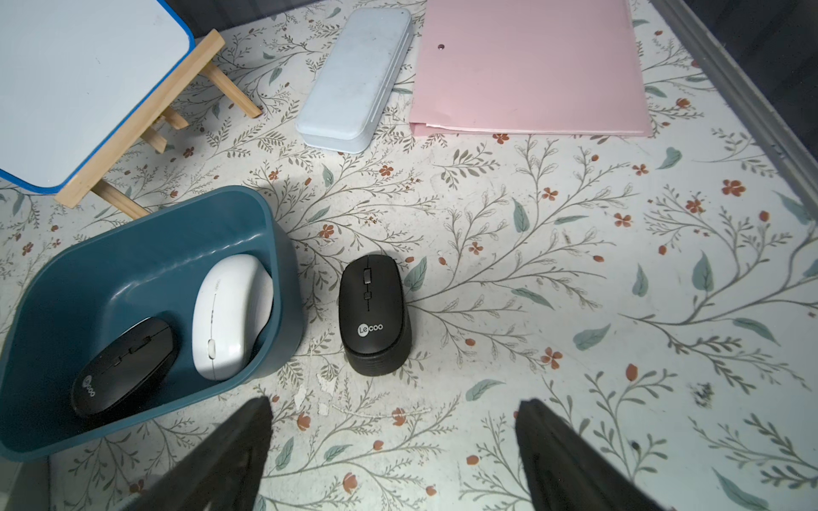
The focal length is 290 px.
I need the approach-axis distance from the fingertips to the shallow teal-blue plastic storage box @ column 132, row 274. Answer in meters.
Counting only the direction the gripper points, the shallow teal-blue plastic storage box @ column 132, row 274 is ahead of the jaw tips by 0.204 meters.
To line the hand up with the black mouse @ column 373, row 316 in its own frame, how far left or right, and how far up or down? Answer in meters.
The sideways and vertical offset from the gripper's axis to the black mouse @ column 373, row 316 is 0.020 meters to the left and 0.061 meters down.
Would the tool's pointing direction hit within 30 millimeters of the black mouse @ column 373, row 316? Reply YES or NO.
NO
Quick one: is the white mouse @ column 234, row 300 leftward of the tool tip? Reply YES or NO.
YES
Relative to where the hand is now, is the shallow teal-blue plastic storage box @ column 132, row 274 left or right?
Relative to my fingers, the shallow teal-blue plastic storage box @ column 132, row 274 is on my left.
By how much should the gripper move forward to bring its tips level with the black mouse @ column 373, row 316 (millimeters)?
The axial distance from the jaws to the black mouse @ column 373, row 316 is 124 millimeters.
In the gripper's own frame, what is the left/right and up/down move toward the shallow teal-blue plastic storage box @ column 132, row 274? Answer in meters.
To center the shallow teal-blue plastic storage box @ column 132, row 274 on the tool axis, the gripper moves 0.291 meters to the left and 0.074 meters down.
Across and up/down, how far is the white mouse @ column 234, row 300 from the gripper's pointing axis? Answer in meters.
To center the white mouse @ column 234, row 300 on the tool axis, the gripper moves 0.147 meters to the left and 0.065 meters down.
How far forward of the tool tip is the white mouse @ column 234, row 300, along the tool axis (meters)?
The white mouse @ column 234, row 300 lies ahead of the gripper tips, along the gripper axis, by 0.148 meters.
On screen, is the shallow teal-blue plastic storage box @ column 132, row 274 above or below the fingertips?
The shallow teal-blue plastic storage box @ column 132, row 274 appears above the fingertips in the photo.
